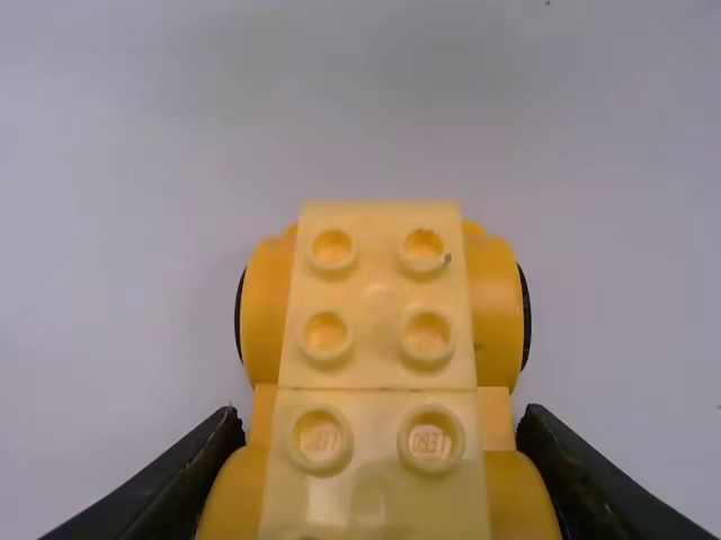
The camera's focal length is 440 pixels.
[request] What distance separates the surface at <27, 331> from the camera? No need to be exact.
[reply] 5 in
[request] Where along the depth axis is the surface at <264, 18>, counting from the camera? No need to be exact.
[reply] 7 in
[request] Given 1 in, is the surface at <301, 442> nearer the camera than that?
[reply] No
